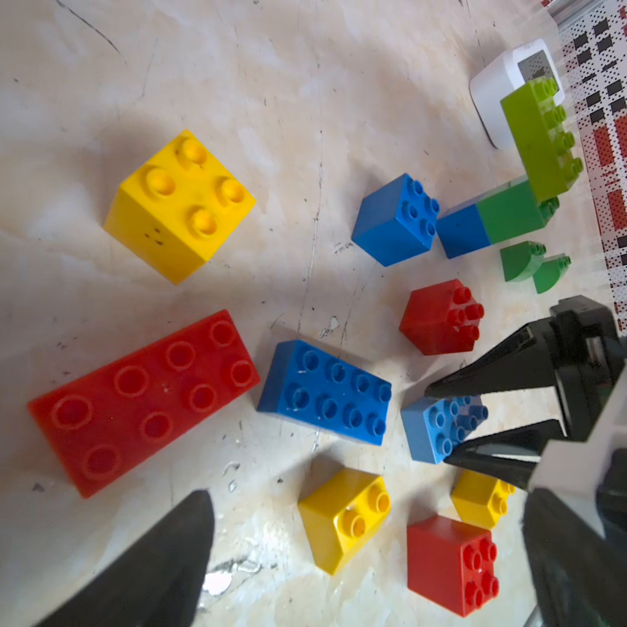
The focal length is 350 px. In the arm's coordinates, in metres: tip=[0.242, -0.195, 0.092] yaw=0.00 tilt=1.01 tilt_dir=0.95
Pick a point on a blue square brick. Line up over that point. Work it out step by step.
Blue square brick: pixel (318, 390)
Going straight down, the gripper lands at: (240, 477)
Offset right in the picture ≈ 0.025 m
Offset up in the picture ≈ 0.035 m
Picture right, in the arm's axes = (cos(yaw), sin(yaw)) = (cos(0.00), sin(0.00)) = (1.000, 0.000)
Picture up, in the arm's axes = (-sin(yaw), cos(yaw)) = (0.000, 1.000)
Move = offset right · picture right + offset up · picture up = 0.025 · (1.000, 0.000) + 0.035 · (0.000, 1.000) = (0.025, 0.035) m
New position = tip + move = (0.242, -0.195) + (0.025, 0.035) = (0.267, -0.160) m
Distance to move = √(0.025² + 0.035²) = 0.043 m
Lined up to begin with (within 0.02 m)? 0.043 ≥ 0.02, so no
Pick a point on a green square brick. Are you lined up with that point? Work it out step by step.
Green square brick: pixel (535, 118)
Going straight down, the gripper lands at: (240, 477)
Offset right in the picture ≈ 0.116 m
Offset up in the picture ≈ 0.181 m
Picture right, in the arm's axes = (cos(yaw), sin(yaw)) = (cos(0.00), sin(0.00)) = (1.000, 0.000)
Picture up, in the arm's axes = (-sin(yaw), cos(yaw)) = (0.000, 1.000)
Move = offset right · picture right + offset up · picture up = 0.116 · (1.000, 0.000) + 0.181 · (0.000, 1.000) = (0.116, 0.181) m
New position = tip + move = (0.242, -0.195) + (0.116, 0.181) = (0.358, -0.014) m
Distance to move = √(0.116² + 0.181²) = 0.215 m
Lined up (within 0.02 m)? 0.215 ≥ 0.02, so no
